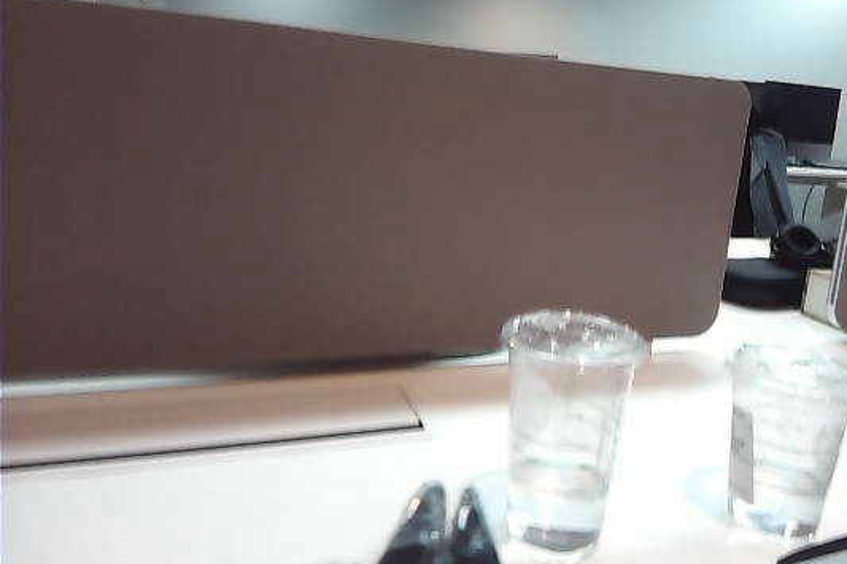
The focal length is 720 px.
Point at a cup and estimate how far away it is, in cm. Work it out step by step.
Position in the image: (574, 359)
Edge pixels: (521, 540), (583, 312)
Span in the image = √((583 - 521)² + (540 - 312)²) = 236 px
Physical span ≈ 15.6 cm
Distance from the camera = focal length · physical span / span in the image = 720 · 15.6 / 236 = 47.6 cm
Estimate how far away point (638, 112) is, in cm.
79.6
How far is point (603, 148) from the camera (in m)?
0.79
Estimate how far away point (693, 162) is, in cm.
84.1
